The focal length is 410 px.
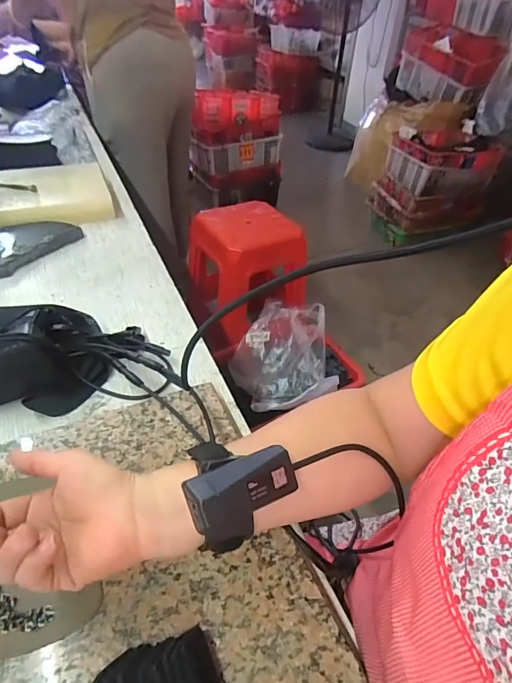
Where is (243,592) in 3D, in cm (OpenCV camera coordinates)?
(-1.1, 20.8, 30.7)

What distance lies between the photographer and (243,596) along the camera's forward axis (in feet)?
0.999

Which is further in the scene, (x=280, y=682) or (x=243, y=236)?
(x=243, y=236)

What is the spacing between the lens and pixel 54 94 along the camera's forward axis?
156.8 centimetres

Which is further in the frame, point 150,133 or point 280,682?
point 150,133

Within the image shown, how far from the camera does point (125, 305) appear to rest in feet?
2.139

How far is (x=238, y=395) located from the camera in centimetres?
127.2

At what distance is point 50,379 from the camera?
480 millimetres

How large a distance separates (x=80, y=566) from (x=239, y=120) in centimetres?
276.1

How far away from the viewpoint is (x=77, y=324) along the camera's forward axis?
554 millimetres

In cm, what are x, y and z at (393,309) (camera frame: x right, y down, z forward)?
(68.7, -13.5, 207.8)

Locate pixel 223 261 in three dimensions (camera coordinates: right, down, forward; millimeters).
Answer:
(-103, -234, 1349)

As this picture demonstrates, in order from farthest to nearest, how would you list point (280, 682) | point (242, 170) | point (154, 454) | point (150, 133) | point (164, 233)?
point (242, 170) → point (164, 233) → point (150, 133) → point (154, 454) → point (280, 682)

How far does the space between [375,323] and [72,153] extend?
1.496 metres

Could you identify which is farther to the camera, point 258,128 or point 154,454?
point 258,128

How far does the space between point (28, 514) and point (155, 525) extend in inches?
3.79

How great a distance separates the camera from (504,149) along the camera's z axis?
8.025ft

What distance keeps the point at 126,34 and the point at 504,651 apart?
1.610 meters

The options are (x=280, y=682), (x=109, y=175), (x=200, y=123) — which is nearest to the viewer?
(x=280, y=682)

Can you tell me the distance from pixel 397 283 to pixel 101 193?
1.543 metres

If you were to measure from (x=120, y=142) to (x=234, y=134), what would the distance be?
1.286 m

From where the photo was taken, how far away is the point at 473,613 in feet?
0.593

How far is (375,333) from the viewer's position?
208.0 cm
